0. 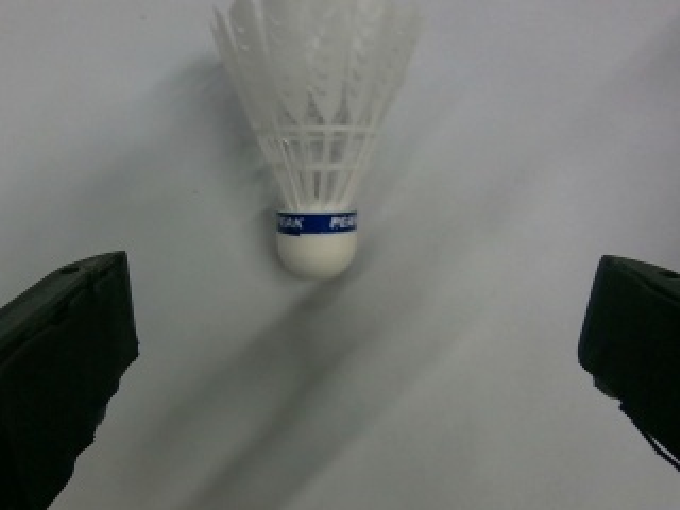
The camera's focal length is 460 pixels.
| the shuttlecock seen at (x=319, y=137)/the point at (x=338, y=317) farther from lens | point at (x=338, y=317) |
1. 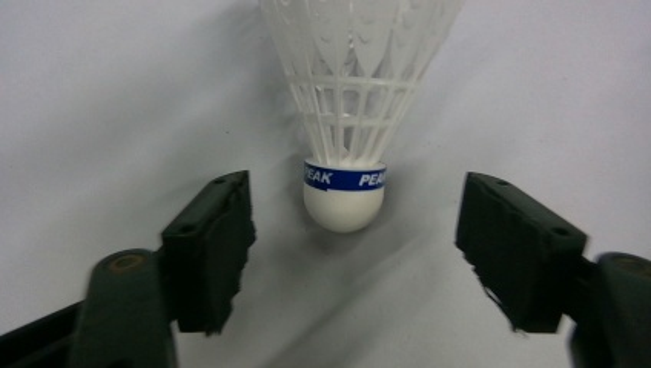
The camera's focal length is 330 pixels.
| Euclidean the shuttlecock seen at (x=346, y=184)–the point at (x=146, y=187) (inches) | 3 |
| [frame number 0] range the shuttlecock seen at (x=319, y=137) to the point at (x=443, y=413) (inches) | 4 |
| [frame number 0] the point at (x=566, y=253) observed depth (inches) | 7 |
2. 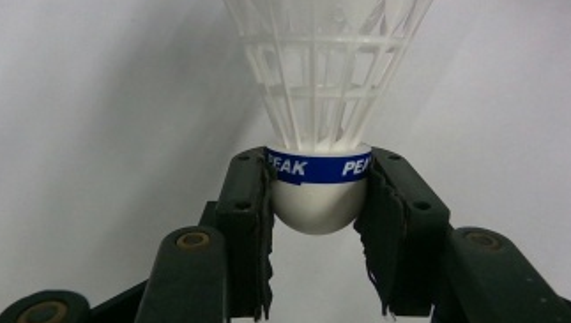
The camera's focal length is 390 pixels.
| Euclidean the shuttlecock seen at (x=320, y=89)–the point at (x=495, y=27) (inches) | 6 |
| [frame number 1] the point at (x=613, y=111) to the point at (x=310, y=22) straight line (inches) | 5 |
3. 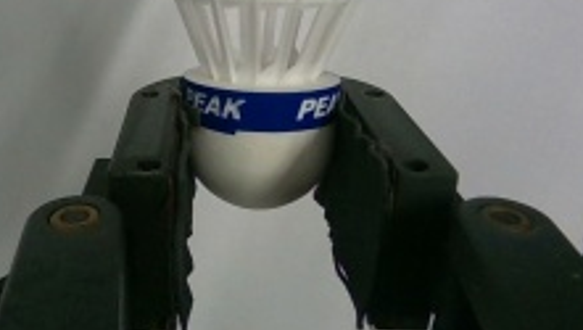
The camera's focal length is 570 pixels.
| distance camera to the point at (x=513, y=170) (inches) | 9 |
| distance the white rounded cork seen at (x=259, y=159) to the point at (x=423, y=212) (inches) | 1 |
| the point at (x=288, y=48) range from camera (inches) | 3 |
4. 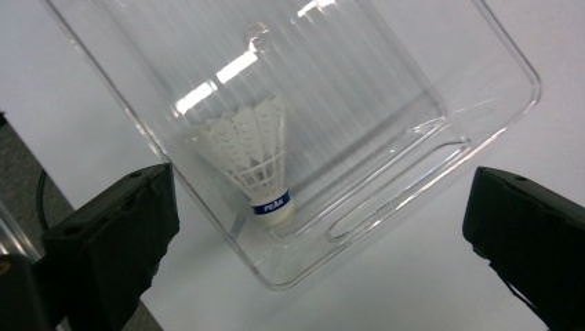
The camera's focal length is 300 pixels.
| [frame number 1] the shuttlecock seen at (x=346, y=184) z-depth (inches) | 4 |
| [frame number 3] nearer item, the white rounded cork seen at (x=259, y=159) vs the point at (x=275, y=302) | white rounded cork seen at (x=259, y=159) |
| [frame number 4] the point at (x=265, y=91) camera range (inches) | 8 |
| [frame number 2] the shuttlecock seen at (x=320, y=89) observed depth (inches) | 3 |
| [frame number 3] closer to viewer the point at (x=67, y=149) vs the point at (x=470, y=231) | point at (x=470, y=231) |
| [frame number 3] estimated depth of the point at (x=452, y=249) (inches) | 3 |
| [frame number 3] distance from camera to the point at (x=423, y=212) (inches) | 3 |
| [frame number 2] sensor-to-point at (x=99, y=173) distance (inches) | 6 |
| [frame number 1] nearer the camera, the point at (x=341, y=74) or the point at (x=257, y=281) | point at (x=341, y=74) |
